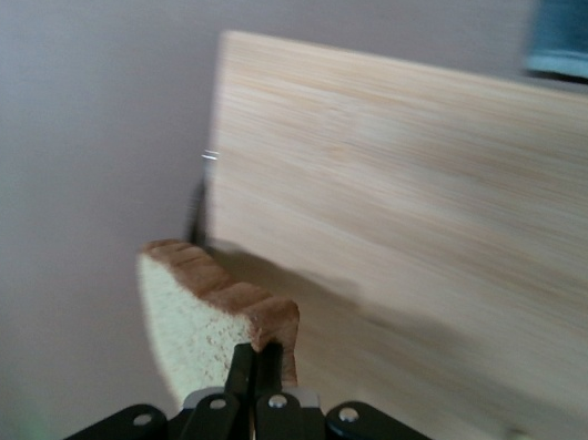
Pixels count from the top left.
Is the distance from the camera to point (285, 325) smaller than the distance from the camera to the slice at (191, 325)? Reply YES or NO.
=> YES
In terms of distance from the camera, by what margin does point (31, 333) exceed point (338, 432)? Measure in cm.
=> 36.2 centimeters
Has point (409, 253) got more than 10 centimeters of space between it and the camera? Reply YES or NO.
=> YES
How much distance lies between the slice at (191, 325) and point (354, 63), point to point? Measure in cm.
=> 13.2 centimeters
